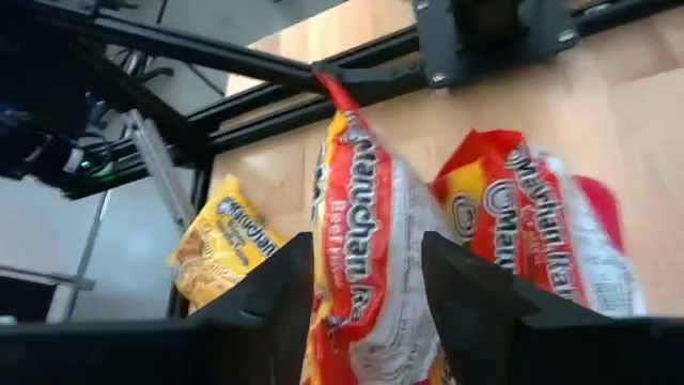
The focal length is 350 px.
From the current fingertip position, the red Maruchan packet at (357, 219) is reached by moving 0.4 centimeters to the left, 0.2 centimeters up and 1.8 centimeters forward.
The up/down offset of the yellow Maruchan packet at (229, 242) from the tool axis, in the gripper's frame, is 10.7 centimeters down.
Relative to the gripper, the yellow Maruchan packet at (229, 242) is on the left.
